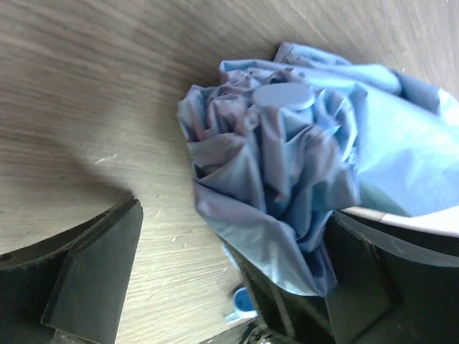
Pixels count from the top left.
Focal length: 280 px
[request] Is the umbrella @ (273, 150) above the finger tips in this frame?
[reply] Yes.
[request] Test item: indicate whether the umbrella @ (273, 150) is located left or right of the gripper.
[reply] For the umbrella @ (273, 150), it's right.
